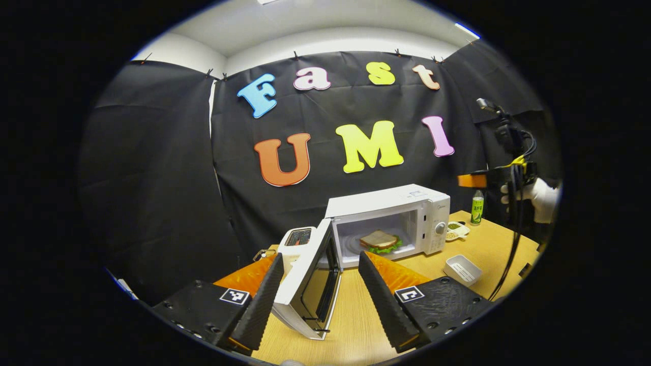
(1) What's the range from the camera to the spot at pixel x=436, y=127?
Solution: 81.0 centimetres
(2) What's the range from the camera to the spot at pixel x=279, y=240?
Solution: 88.2 centimetres
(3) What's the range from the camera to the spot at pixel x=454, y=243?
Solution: 46.1 centimetres
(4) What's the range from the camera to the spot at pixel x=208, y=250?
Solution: 64.9 centimetres
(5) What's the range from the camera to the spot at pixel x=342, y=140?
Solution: 86.6 centimetres
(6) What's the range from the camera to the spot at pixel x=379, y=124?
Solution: 85.7 centimetres
